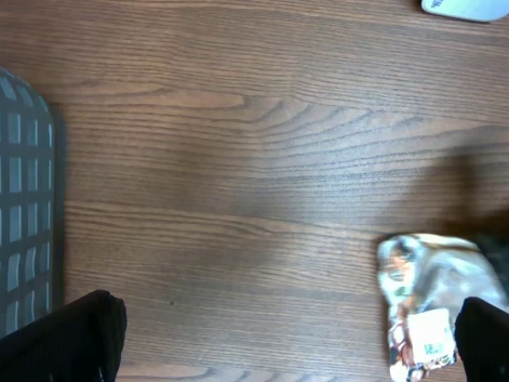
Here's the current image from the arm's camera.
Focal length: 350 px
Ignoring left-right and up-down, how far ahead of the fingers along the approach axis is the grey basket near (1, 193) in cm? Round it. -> 14
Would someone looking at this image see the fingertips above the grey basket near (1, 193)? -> no
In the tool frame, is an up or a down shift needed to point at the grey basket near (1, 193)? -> down
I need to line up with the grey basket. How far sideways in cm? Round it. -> 20 to the left
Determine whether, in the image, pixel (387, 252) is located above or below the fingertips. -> above
